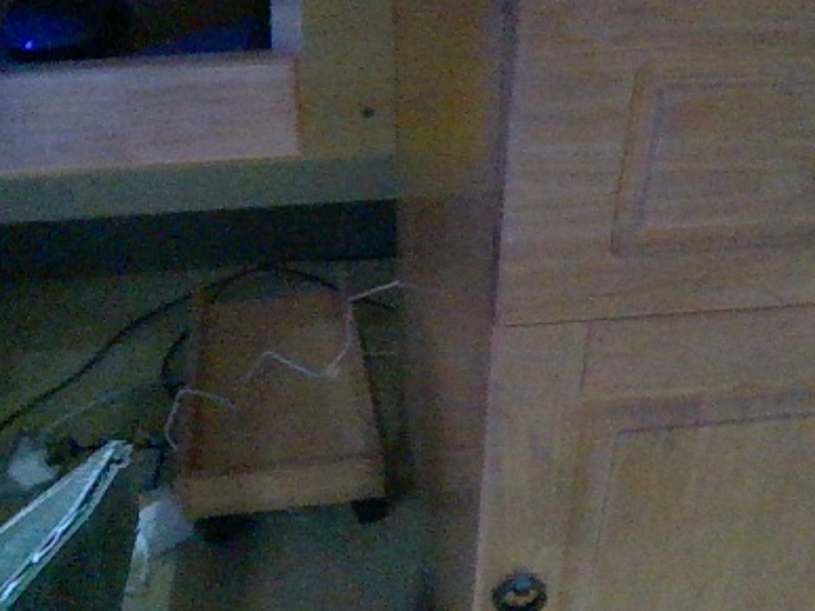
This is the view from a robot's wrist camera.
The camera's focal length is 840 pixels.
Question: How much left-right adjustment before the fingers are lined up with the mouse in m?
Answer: Estimate: 0.168 m to the left.

